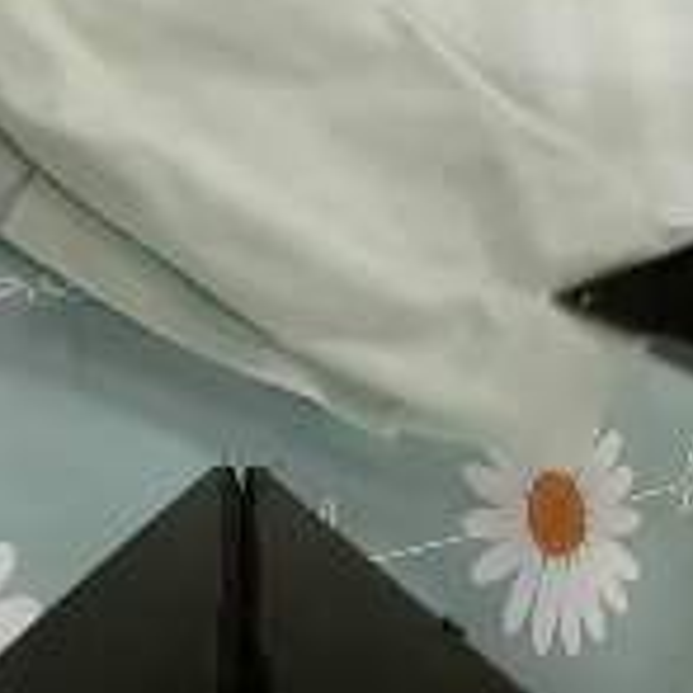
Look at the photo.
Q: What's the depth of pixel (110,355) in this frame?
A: 380mm.
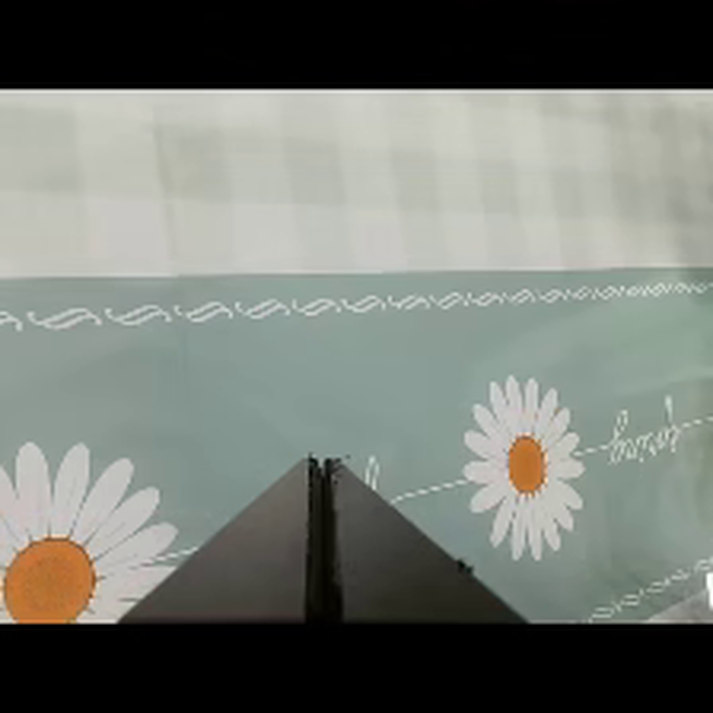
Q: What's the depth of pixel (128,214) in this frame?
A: 361mm.
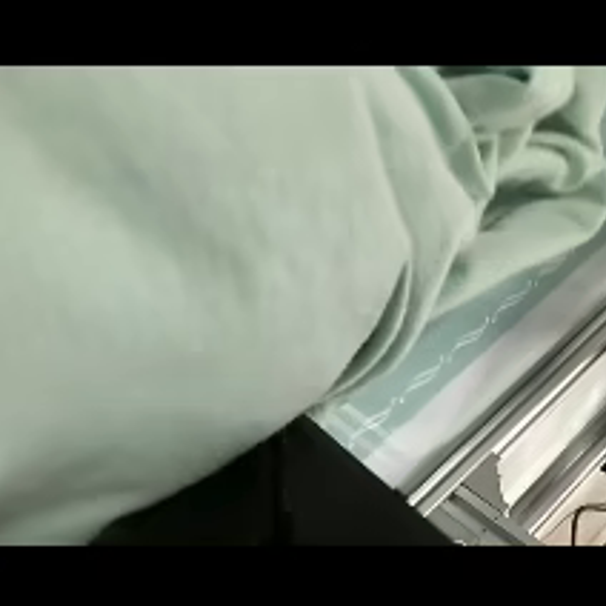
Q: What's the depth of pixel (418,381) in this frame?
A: 335mm.
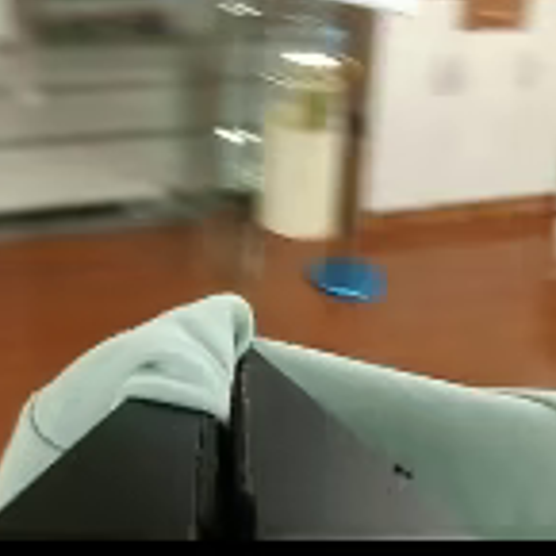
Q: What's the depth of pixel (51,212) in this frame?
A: 2869mm.
